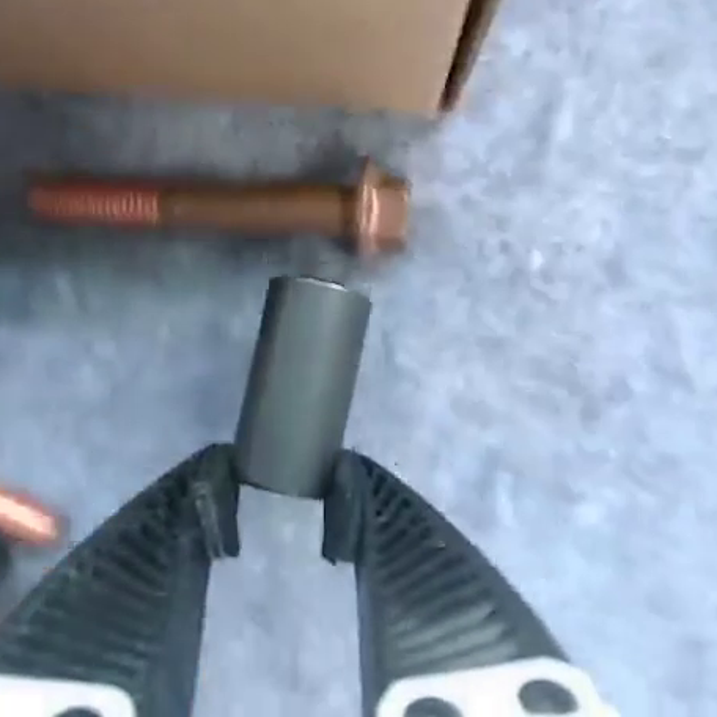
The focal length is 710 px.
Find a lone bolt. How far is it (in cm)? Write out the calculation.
Position in the image: (211, 206)
Edge pixels: (65, 176), (408, 212)
Span in pixels = √((408 − 65)² + (212 − 176)²) = 345 px
Actual span ≈ 7.1 cm
Depth = focal length × actual span ÷ span in pixels = 710 × 7.1 ÷ 345 = 14.6 cm
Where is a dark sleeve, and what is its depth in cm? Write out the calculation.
Position in the image: (301, 379)
Edge pixels: (277, 493), (323, 282)
Span in pixels = √((323 − 277)² + (493 − 282)²) = 216 px
Actual span ≈ 3.5 cm
Depth = focal length × actual span ÷ span in pixels = 710 × 3.5 ÷ 216 = 11.5 cm
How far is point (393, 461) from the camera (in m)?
0.144
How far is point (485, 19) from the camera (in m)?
0.102
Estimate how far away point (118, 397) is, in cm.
15.0
